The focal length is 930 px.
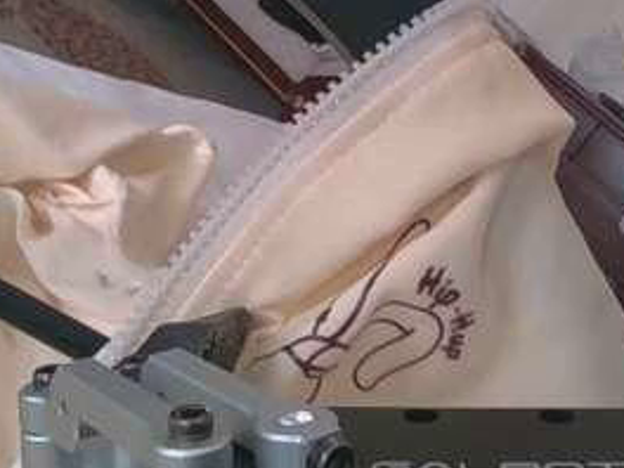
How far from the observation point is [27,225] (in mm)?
512

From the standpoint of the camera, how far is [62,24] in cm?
295.8

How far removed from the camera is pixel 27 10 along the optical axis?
2.86m

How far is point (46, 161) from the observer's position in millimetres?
539

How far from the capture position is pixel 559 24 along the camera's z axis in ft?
11.49

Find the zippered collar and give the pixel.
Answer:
(388,228)

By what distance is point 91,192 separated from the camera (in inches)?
21.91

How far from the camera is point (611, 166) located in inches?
114.71

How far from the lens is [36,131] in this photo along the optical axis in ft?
1.77
